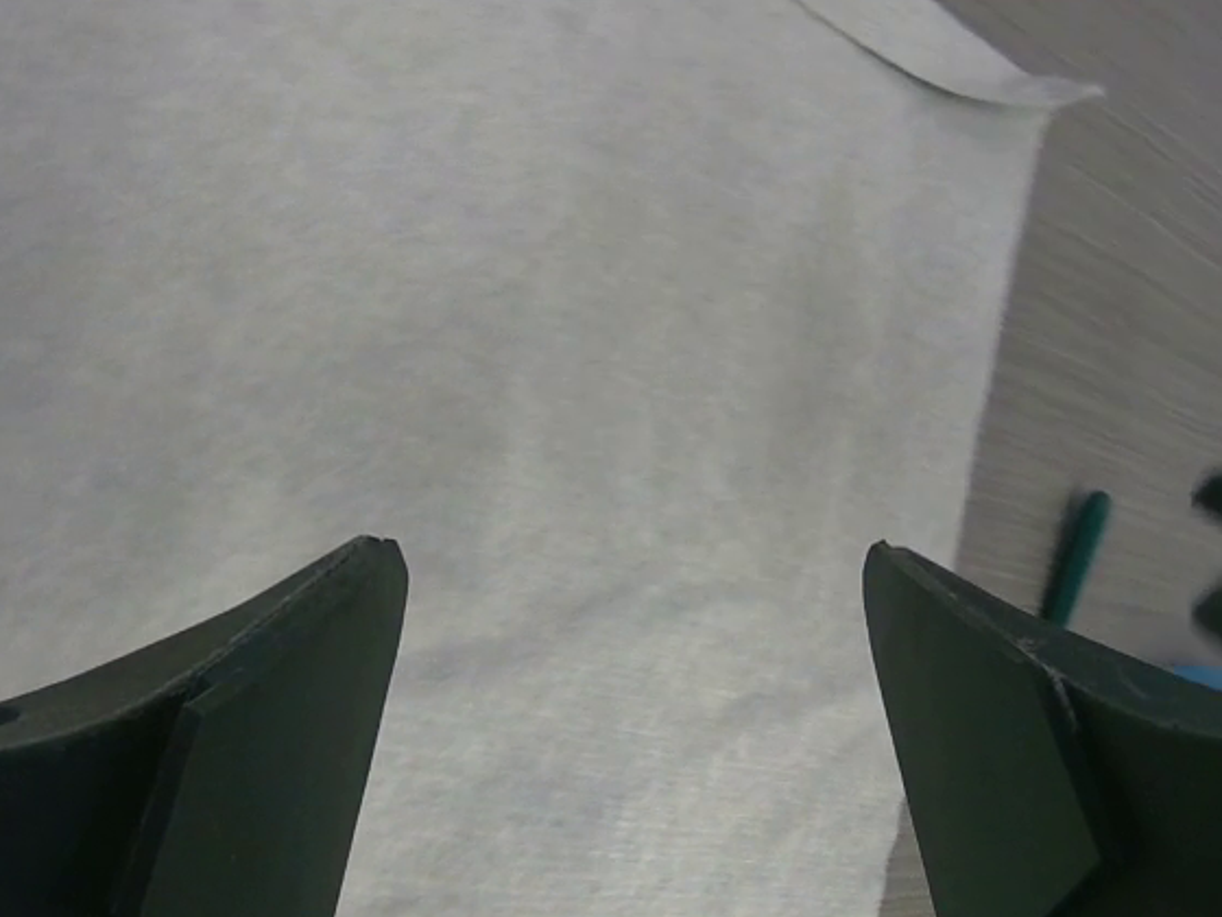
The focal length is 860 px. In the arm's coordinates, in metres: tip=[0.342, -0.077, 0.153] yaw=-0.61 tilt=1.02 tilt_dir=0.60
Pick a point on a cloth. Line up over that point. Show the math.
Cloth: pixel (566, 260)
Where the gripper would land: (409, 536)
Gap right in the image ≈ 0.051 m
Gap up in the image ≈ 0.094 m
Image right, in the arm's axes = (cos(yaw), sin(yaw)) = (cos(-0.61), sin(-0.61)) = (0.820, -0.573)
Image up, in the arm's axes = (-sin(yaw), cos(yaw)) = (0.573, 0.820)
Move = gap right × image right + gap up × image up = 0.051 × (0.820, -0.573) + 0.094 × (0.573, 0.820) = (0.096, 0.048) m
Goal = tip + move = (0.342, -0.077) + (0.096, 0.048) = (0.438, -0.029) m
Length of the move = √(0.096² + 0.048²) = 0.107 m
Lined up to begin with (within 0.02 m)? 0.107 ≥ 0.02, so no
